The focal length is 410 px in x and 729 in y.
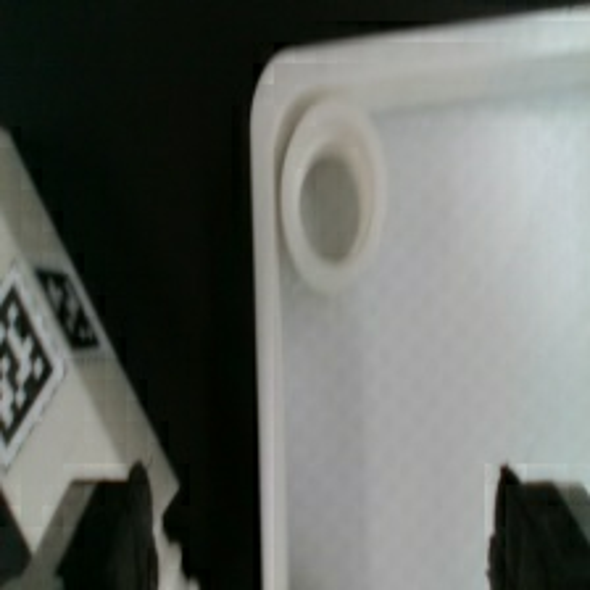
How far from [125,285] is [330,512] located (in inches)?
3.57

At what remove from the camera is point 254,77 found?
6.25 inches

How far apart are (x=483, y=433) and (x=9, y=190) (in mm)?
175

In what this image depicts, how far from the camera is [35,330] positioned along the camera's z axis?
0.428 ft

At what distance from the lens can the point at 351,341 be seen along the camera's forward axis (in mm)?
156

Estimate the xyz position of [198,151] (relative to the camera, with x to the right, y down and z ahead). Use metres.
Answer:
(-0.038, -0.030, 0.158)

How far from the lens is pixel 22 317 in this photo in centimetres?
13.1

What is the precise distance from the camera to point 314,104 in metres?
0.148

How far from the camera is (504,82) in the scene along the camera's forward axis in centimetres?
15.7

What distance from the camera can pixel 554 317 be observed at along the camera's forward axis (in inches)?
6.09

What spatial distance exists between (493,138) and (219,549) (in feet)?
0.439

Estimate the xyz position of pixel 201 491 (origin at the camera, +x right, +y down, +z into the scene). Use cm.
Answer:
(-3.6, 4.2, 15.5)

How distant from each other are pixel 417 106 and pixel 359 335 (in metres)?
0.053

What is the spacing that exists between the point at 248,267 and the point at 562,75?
12.5 cm

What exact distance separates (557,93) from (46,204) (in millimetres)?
194

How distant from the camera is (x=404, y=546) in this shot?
154mm

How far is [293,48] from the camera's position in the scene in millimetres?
159

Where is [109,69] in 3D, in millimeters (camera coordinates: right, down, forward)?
(-72, -47, 159)
